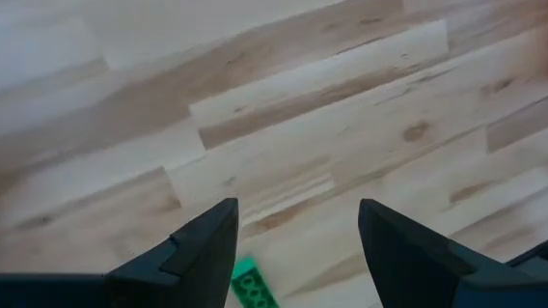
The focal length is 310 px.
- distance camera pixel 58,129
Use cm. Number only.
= 25.4
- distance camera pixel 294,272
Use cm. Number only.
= 35.4
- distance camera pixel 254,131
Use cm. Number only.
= 30.1
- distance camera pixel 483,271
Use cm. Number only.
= 6.0
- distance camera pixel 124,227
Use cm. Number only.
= 28.9
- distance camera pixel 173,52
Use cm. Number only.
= 26.4
